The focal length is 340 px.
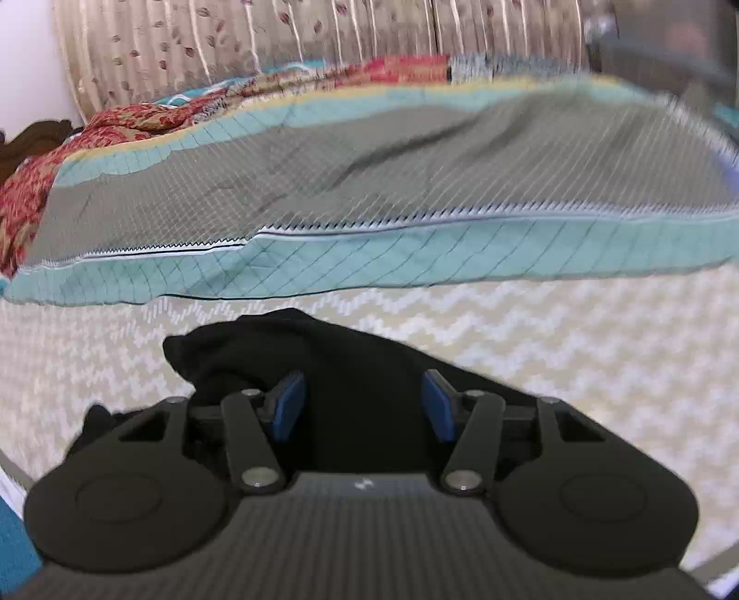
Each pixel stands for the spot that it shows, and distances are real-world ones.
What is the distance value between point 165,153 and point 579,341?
29.84 inches

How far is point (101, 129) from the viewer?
808mm

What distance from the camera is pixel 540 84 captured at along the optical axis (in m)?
0.42

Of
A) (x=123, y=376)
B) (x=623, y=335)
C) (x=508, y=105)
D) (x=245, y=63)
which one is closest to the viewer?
(x=623, y=335)

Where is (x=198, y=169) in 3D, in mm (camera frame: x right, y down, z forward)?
(-279, -213, 517)

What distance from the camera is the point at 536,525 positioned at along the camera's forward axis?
41mm

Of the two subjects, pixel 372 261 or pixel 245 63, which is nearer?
pixel 372 261

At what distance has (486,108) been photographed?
1.362 feet

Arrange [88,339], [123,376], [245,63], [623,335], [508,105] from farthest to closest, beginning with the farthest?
[245,63]
[508,105]
[88,339]
[123,376]
[623,335]

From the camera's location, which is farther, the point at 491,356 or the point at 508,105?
the point at 508,105

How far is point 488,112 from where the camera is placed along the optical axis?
1.348 feet

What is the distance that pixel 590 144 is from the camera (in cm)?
35.6

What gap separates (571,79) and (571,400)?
0.55 m

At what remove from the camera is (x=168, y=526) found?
1.53 inches

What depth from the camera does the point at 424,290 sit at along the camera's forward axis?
30.4 cm

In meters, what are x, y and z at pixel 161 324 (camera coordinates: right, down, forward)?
(-0.224, 0.033, 0.339)

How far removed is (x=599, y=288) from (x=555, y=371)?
0.364 feet

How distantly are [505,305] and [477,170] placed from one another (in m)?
0.19

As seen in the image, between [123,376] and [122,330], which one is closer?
[123,376]

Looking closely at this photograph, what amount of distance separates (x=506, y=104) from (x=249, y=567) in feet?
1.75

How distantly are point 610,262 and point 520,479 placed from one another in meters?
0.33

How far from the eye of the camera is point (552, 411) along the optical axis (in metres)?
0.08

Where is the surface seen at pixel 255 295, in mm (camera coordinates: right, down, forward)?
(-110, 1, 347)
